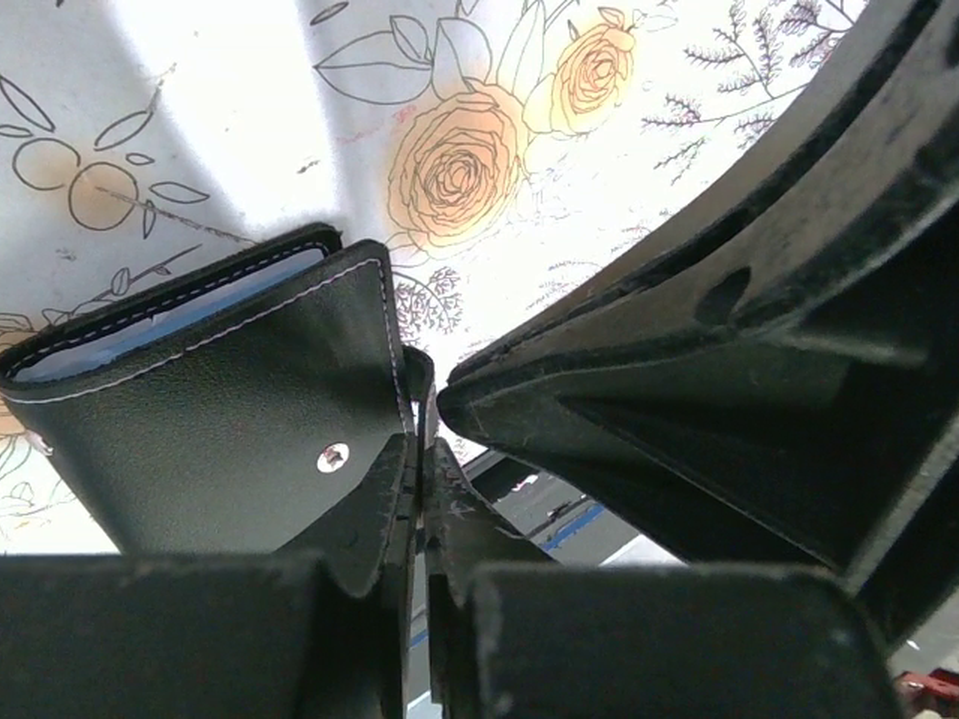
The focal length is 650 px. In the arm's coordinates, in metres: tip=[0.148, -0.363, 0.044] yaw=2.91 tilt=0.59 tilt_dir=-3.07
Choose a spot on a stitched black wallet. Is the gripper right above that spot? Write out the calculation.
Stitched black wallet: pixel (210, 397)
Going straight down, the gripper lands at: (379, 402)
Error right in the picture ≈ -0.038 m
Error up in the picture ≈ 0.023 m
Picture right, in the arm's axes = (cos(yaw), sin(yaw)) = (cos(2.91), sin(2.91)) = (-0.973, 0.230)
Picture up, in the arm's axes = (-sin(yaw), cos(yaw)) = (-0.230, -0.973)
Move = error right × picture right + error up × picture up = -0.038 × (-0.973, 0.230) + 0.023 × (-0.230, -0.973) = (0.032, -0.031) m
Goal = tip + move = (0.148, -0.363) + (0.032, -0.031) = (0.180, -0.394) m
Distance to move = √(0.032² + (-0.031)²) = 0.045 m
Lined up (within 0.02 m)? 0.045 ≥ 0.02, so no
